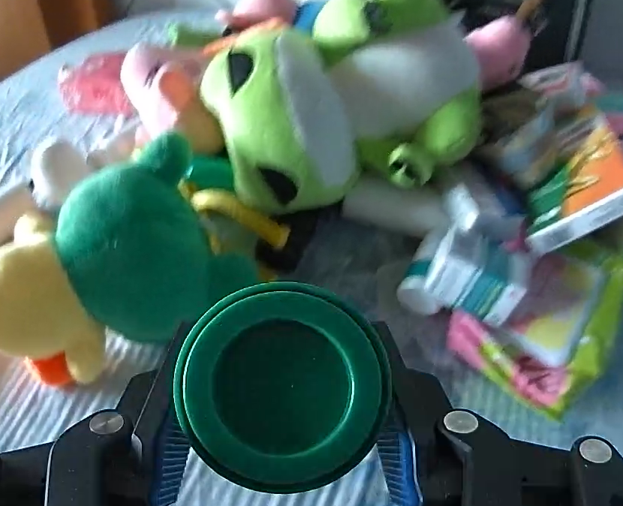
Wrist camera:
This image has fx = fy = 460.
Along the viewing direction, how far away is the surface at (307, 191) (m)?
I'd say 0.32 m.
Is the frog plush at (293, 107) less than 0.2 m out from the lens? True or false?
false
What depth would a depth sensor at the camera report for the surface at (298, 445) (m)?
0.09 m.
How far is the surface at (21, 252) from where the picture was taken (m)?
0.26 m from the camera.
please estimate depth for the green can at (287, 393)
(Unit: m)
It's roughly 0.09 m from the lens.
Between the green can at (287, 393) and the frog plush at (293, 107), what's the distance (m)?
About 0.23 m.
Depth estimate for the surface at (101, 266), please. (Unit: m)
0.27 m from the camera.
